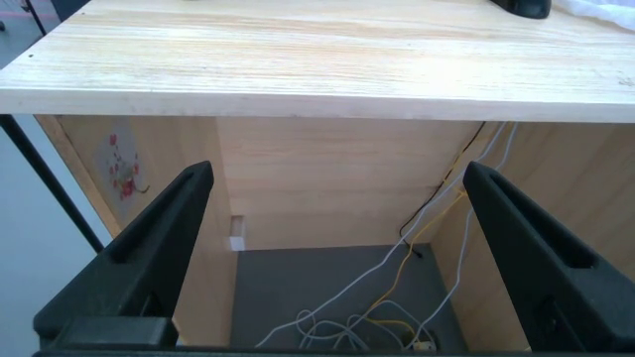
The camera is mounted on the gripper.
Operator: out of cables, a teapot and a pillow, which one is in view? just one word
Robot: cables
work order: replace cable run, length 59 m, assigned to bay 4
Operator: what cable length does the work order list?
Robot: the work order lists a cable length of 59 m.
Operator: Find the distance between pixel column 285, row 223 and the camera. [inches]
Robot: 42.9
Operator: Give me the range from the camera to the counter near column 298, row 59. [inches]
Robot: 8.1
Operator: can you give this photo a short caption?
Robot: a gripper reaches toward a pale wooden desk with loose cables hanging underneath.
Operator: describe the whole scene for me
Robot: a light wood desk or counter fills most of the view, with wooden panels at the sides and back and a dark floor below. white, yellow and black cables run down on the right, with some of them coiled on the floor. two dark gripper fingers stick in from the left and right edges.
